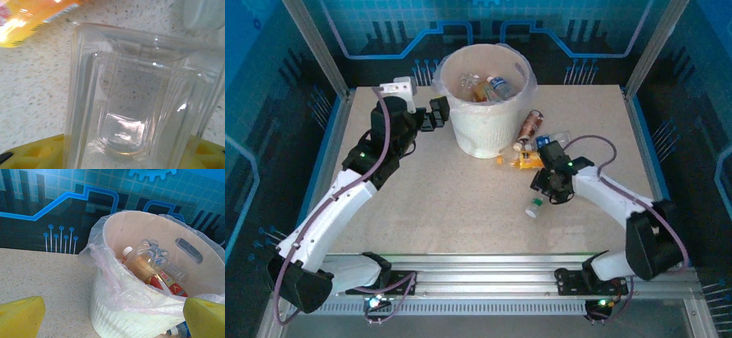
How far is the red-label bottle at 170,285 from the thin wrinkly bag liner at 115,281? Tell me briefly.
My estimate is 160 millimetres.
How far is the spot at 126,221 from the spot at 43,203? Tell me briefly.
My estimate is 282 millimetres.
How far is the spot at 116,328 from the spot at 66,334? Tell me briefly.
My estimate is 163 millimetres.
